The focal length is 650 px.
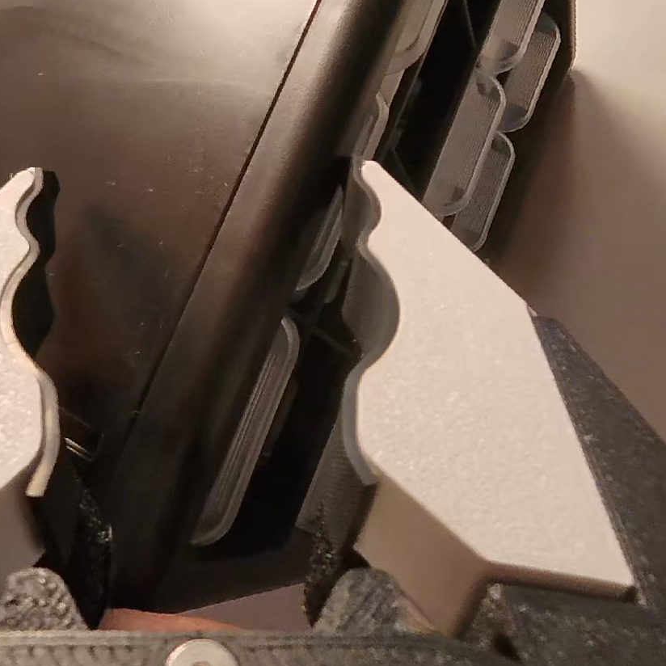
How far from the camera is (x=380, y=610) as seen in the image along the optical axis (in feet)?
0.211

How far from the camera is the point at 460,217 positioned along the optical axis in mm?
285

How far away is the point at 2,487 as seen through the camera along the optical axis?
0.066 meters

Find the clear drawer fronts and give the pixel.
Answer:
(507,48)

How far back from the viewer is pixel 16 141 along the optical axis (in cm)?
15.6

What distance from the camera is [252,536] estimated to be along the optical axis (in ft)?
0.605
